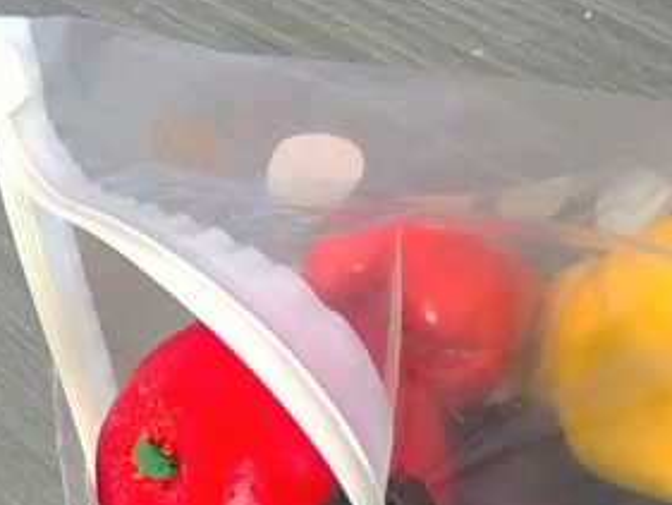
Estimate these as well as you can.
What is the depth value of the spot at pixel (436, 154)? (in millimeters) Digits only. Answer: 364
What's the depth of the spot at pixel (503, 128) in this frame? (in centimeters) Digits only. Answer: 35.6
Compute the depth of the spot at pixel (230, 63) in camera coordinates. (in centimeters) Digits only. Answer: 40.9
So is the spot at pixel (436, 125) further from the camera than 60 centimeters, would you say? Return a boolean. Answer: False
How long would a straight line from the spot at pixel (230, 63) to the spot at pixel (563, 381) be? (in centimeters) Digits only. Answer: 23.0
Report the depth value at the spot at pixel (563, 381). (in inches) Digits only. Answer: 9.2
